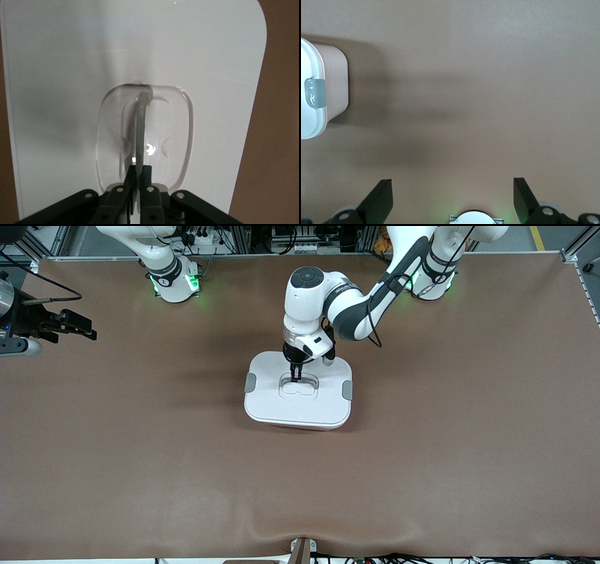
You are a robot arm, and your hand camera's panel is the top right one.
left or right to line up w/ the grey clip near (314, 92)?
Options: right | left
left
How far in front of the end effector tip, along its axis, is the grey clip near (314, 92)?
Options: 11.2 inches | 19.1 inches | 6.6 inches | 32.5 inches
11.2 inches
